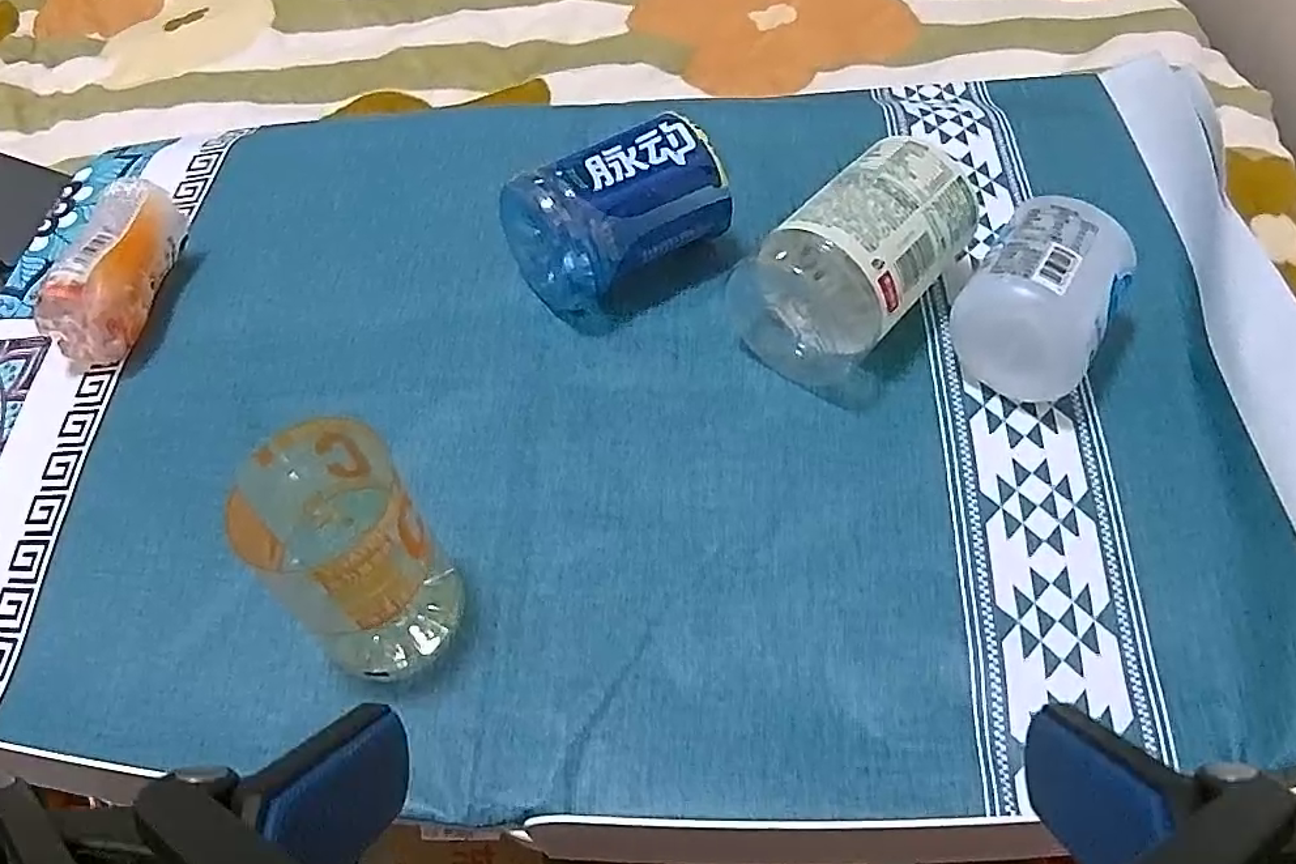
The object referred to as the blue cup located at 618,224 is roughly 10cm long.
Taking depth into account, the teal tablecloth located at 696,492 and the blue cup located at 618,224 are 11cm apart.
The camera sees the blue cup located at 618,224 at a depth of 39cm.
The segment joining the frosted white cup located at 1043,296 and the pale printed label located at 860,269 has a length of 7cm.
